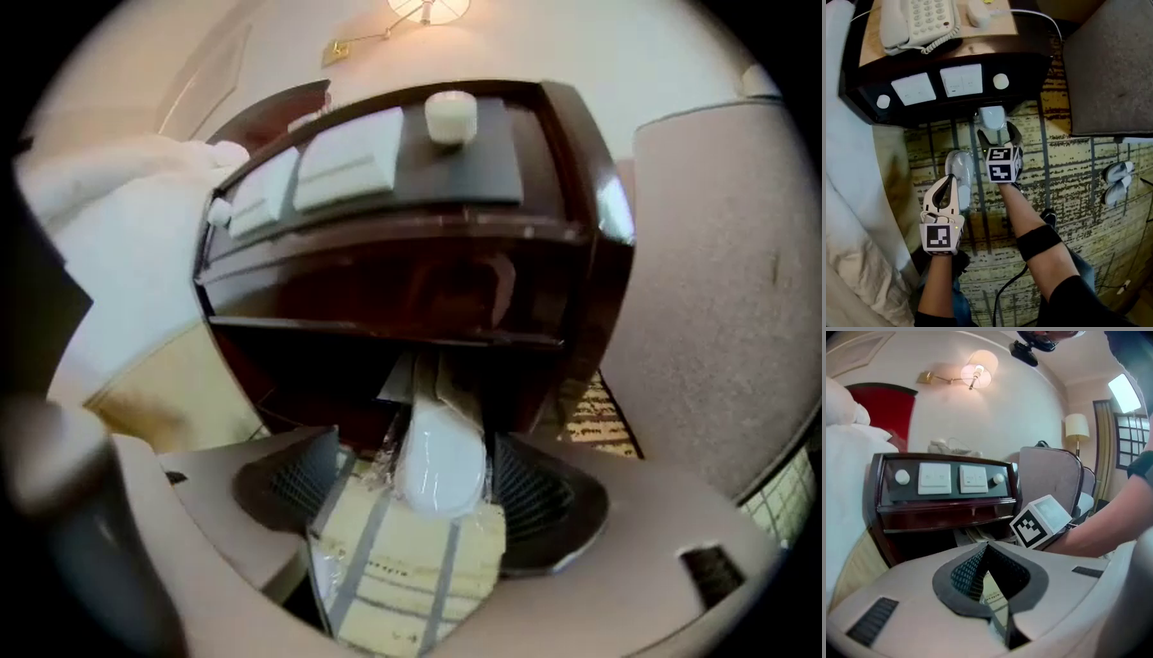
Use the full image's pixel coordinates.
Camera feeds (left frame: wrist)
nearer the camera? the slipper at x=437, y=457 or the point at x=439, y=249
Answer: The point at x=439, y=249.
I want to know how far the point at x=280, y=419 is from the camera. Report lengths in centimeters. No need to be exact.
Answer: 30 centimeters.
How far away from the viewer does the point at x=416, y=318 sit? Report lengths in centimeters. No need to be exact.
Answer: 13 centimeters.
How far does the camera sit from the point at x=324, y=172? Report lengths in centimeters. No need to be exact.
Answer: 11 centimeters.
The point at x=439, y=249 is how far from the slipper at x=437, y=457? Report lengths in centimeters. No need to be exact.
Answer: 20 centimeters.
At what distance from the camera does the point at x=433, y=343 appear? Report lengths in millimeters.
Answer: 139 millimeters.
